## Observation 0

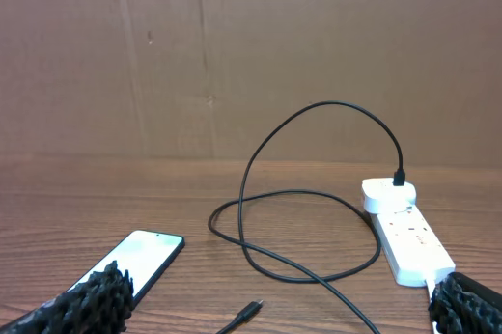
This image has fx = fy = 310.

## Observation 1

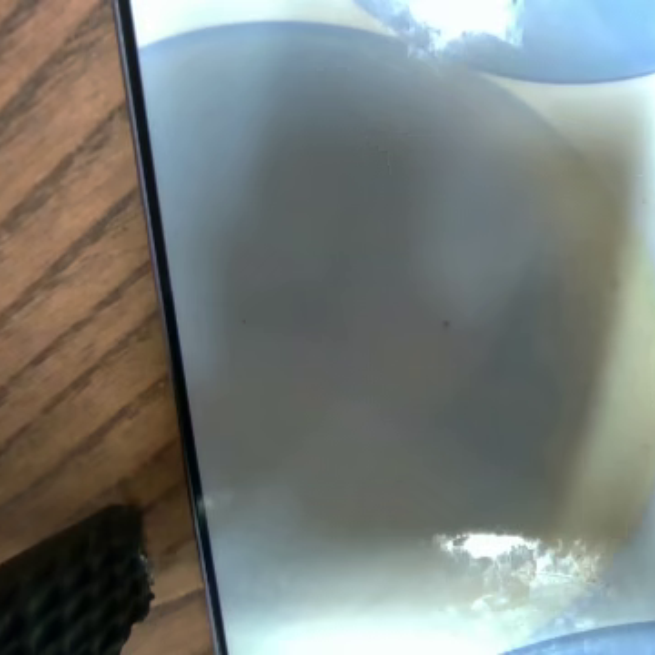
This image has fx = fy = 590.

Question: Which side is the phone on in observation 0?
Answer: Left.

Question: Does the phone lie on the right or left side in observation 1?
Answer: Right.

